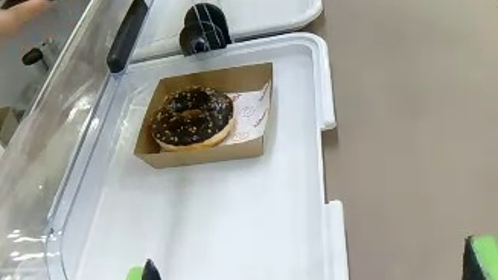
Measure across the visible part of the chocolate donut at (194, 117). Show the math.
Actual size ≈ 9.3 cm
Edge pixels: (152, 121), (234, 115)
Size in pixels = √((234 − 152)² + (121 − 115)²) = 82 px
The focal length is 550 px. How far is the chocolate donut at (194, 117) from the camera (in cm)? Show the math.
Depth = focal length × actual size / size in pixels = 550 × 9.3 / 82 = 62.4 cm
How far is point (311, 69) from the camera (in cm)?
64.0
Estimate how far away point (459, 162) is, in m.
0.496
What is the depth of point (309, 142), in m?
0.550
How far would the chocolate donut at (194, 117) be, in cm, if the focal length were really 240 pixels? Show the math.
Depth = focal length × actual size / size in pixels = 240 × 9.3 / 82 = 27.2 cm
